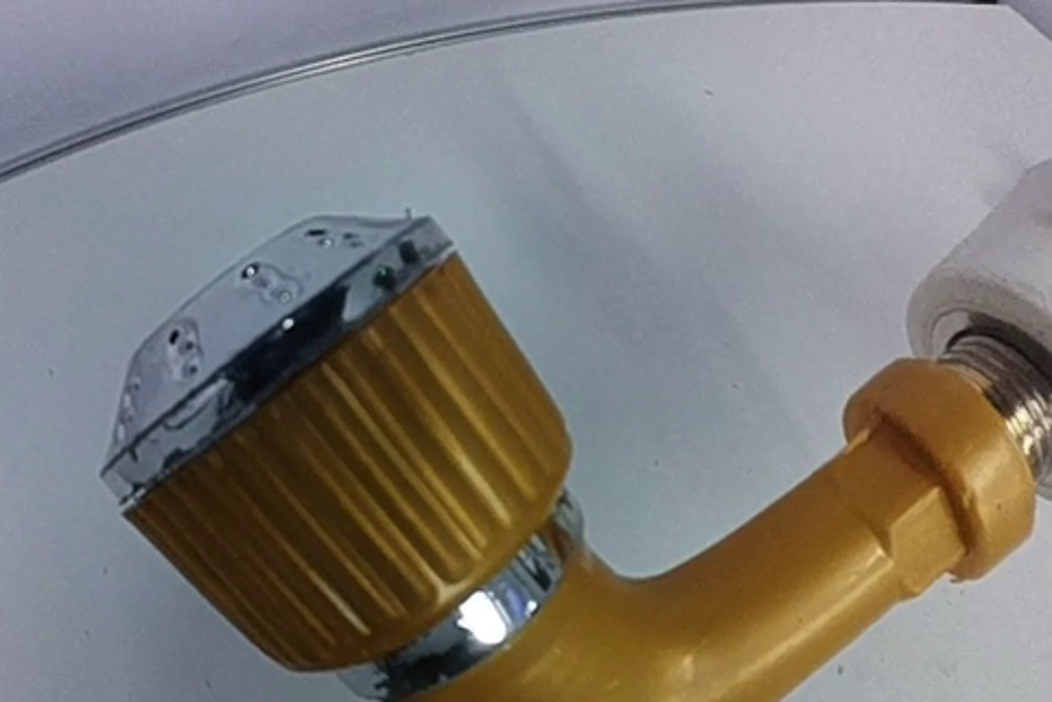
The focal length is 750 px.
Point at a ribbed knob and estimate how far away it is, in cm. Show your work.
Location: (335, 523)
Edge pixels: (291, 384), (460, 601)
Size in the image = sqrt((460 - 291)^2 + (601 - 384)^2) = 275 px
True size ≈ 2.2 cm
Depth = focal length * true size / size in the image = 750 * 2.2 / 275 = 6.0 cm
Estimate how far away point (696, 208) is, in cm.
36.0
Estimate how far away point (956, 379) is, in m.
0.076
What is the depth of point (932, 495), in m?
0.072
